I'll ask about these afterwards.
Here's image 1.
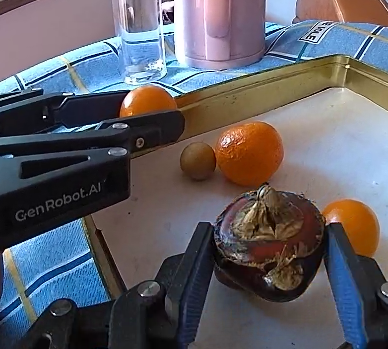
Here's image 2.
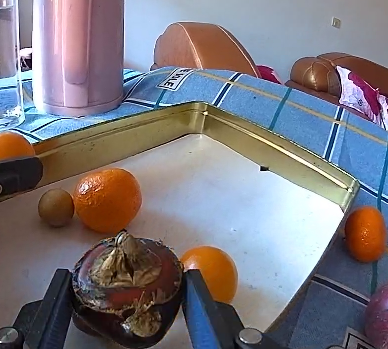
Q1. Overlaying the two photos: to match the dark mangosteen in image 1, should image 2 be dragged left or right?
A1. right

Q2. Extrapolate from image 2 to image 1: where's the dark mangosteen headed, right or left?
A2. right

